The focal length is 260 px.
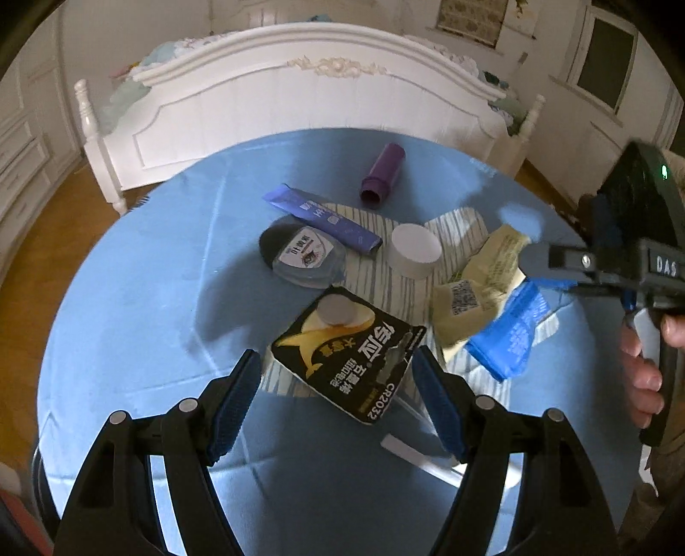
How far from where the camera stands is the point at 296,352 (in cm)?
12.8

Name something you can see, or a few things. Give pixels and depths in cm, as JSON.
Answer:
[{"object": "black battery card", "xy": [349, 356], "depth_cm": 12.8}]

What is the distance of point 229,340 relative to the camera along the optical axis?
0.128m

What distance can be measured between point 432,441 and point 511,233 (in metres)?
0.155

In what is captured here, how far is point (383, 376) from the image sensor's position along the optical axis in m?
0.122

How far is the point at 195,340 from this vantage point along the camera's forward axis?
0.410ft

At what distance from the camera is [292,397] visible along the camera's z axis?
0.385ft

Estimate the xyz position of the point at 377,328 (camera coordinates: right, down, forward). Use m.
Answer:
(0.022, 0.023, 0.138)

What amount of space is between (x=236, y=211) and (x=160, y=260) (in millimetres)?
67

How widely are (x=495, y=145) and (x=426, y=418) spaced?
50.10 inches

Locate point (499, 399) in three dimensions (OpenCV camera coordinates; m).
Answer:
(0.099, 0.070, 0.127)

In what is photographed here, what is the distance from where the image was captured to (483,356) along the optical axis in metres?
0.129

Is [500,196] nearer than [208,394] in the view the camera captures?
No

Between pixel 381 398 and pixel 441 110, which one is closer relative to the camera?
pixel 381 398

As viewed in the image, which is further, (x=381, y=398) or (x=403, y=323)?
(x=403, y=323)

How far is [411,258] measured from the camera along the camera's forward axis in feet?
0.513

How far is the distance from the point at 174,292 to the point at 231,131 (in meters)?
0.893

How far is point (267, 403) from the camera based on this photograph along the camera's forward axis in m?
0.114
